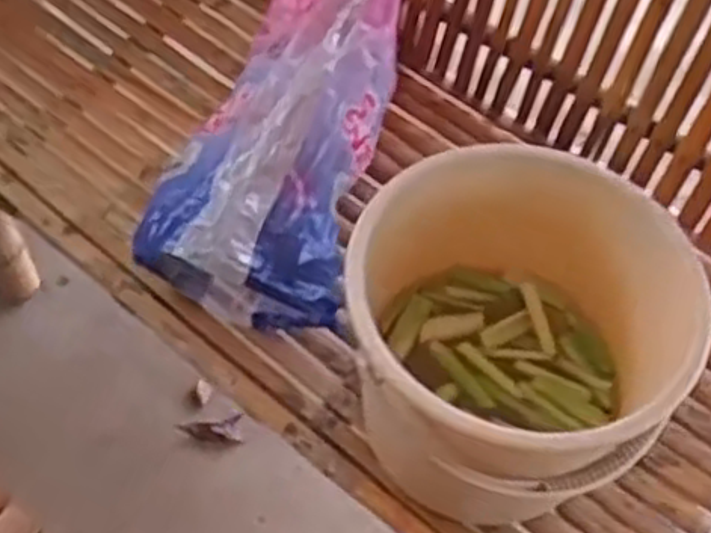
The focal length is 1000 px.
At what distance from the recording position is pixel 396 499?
1070 mm

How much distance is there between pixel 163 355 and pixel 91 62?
485mm

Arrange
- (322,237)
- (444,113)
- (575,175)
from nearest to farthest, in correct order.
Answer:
1. (575,175)
2. (322,237)
3. (444,113)

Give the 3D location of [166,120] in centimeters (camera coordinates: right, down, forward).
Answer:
(-25.4, -19.7, 133.9)

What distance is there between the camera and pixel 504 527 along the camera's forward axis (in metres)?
1.052

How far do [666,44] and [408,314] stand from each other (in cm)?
42.1

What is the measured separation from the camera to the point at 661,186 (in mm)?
1250

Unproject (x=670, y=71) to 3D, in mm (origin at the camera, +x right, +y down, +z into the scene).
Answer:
(358, -222, 1163)

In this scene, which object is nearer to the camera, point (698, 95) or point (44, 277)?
point (698, 95)

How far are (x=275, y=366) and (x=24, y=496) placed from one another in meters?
0.564

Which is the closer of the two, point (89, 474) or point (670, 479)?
point (670, 479)

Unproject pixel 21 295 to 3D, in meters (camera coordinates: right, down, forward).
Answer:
(-0.535, 0.046, 1.582)

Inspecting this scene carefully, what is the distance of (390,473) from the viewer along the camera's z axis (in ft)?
3.540

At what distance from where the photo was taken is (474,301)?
1.069 m

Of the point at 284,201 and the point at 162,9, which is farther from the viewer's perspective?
the point at 162,9

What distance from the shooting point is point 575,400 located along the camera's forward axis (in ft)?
3.384

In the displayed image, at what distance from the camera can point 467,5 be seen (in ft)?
4.226

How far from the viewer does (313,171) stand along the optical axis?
3.554ft

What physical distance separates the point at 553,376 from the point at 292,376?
29.0 cm

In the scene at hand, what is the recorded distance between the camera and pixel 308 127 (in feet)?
3.504

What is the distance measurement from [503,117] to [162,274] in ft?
1.673

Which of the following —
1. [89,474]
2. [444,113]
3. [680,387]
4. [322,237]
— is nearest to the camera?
[680,387]

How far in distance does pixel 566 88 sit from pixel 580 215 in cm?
32.4
